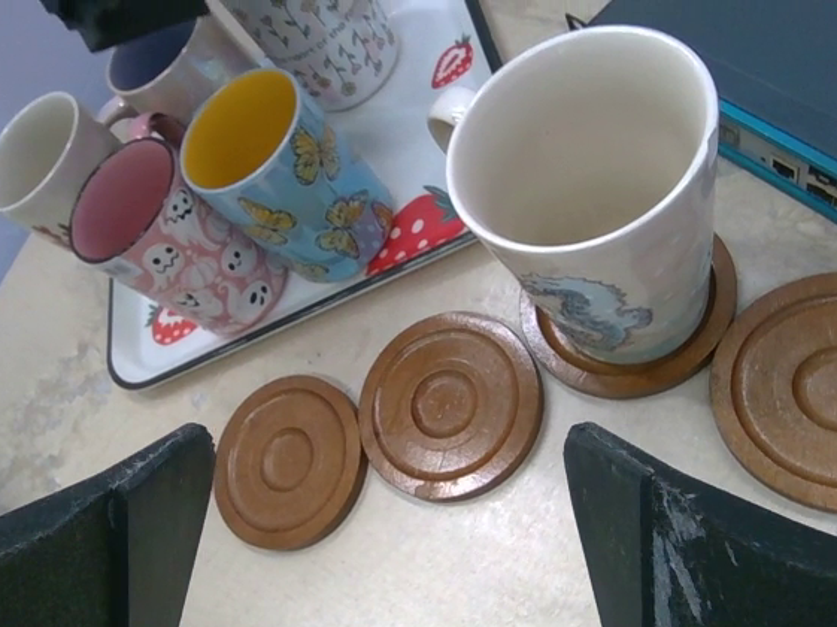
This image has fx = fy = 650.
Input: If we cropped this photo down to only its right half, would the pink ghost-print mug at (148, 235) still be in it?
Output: no
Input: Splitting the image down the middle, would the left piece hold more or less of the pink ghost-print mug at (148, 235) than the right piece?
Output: more
